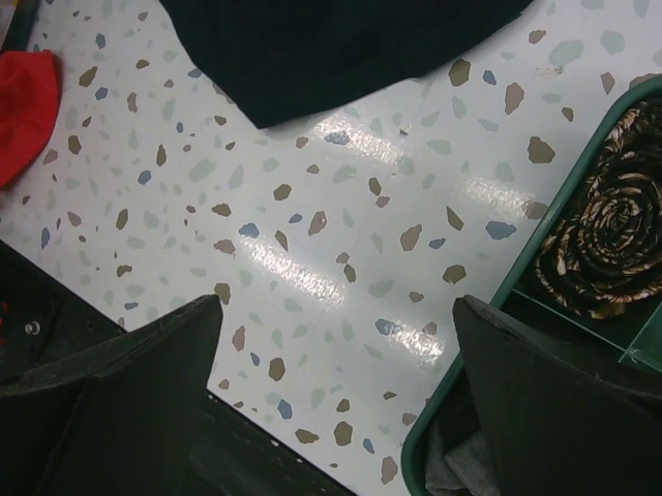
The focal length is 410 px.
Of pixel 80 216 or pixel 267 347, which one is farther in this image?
pixel 80 216

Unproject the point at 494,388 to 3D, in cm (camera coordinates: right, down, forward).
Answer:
(4.2, 3.6, 11.0)

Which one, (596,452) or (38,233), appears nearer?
(596,452)

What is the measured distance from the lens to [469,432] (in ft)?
0.715

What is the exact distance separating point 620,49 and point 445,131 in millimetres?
115

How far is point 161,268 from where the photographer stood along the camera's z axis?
36.2 centimetres

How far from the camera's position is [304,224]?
31.9 cm

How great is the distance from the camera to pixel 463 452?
0.707ft

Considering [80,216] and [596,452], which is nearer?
[596,452]

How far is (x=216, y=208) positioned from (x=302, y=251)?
0.088 metres

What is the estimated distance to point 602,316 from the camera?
200 millimetres

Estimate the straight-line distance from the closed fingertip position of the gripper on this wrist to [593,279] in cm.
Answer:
14.1

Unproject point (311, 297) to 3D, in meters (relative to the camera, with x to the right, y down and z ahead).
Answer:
(-0.021, 0.033, 0.316)

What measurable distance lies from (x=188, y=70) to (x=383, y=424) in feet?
1.099

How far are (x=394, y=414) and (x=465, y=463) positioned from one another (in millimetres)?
86

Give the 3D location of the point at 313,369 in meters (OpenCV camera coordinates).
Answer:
(-0.020, 0.089, 0.315)

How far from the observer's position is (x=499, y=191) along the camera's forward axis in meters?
0.273

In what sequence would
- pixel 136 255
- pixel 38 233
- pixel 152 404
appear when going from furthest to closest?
pixel 38 233
pixel 136 255
pixel 152 404

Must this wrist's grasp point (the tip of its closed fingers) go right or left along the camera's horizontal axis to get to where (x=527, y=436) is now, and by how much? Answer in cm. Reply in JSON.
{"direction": "right", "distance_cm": 4.4}

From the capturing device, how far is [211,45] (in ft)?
1.017

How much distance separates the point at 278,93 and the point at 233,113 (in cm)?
5.4

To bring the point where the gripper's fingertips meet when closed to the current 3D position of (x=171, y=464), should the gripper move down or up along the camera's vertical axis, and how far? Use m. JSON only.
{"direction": "down", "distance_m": 0.038}

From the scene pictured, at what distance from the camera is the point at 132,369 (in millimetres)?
87

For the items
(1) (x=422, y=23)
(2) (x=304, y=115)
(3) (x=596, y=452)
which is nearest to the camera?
(3) (x=596, y=452)

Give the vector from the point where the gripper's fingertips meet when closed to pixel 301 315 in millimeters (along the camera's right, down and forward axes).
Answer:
(-28, 30, 169)

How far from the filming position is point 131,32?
37.6 cm
